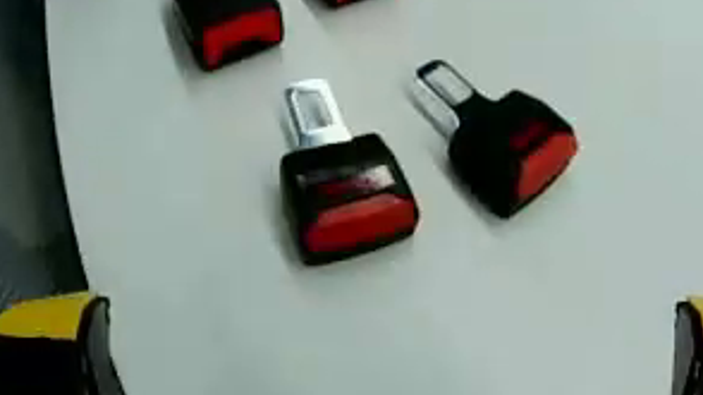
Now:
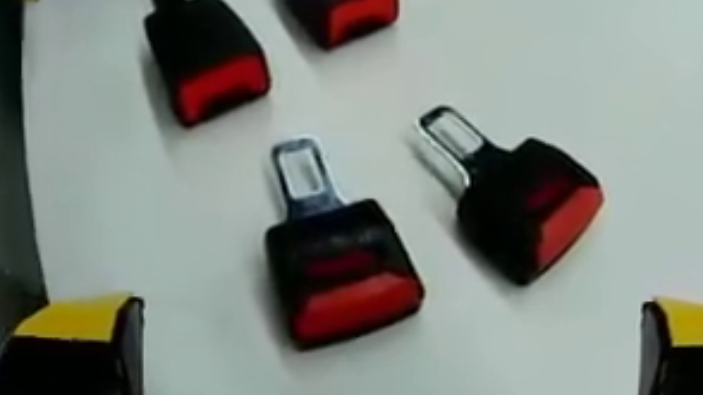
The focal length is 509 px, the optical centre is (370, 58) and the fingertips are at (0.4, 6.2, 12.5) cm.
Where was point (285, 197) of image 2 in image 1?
[297, 131]
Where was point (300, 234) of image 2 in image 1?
[312, 161]
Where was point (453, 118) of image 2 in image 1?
[446, 71]
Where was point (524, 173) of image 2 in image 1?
[508, 120]
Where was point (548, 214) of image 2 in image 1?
[528, 154]
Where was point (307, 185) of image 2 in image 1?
[316, 122]
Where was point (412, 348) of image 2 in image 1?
[406, 268]
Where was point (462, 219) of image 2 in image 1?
[452, 158]
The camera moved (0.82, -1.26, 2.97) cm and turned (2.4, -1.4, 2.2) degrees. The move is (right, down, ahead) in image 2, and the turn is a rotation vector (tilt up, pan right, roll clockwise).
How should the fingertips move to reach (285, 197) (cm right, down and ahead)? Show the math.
In image 1: (297, 131)
Lens distortion: too large to triangulate
Estimated depth ≈ 20.8 cm
Right of the camera ≈ -3.6 cm
Down from the camera ≈ 5.9 cm
Offset = (right, down, depth) − fingertips = (-3.6, 5.9, 20.8) − (0.4, 6.2, 12.5) = (-4.0, -0.3, 8.3) cm
Between the fingers? no
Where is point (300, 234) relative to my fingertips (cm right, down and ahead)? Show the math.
In image 1: (312, 161)
Lens distortion: too large to triangulate
Estimated depth ≈ 17.8 cm
Right of the camera ≈ -2.6 cm
Down from the camera ≈ 6.5 cm
Offset = (right, down, depth) − fingertips = (-2.6, 6.5, 17.8) − (0.4, 6.2, 12.5) = (-3.0, 0.3, 5.3) cm
Between the fingers? no
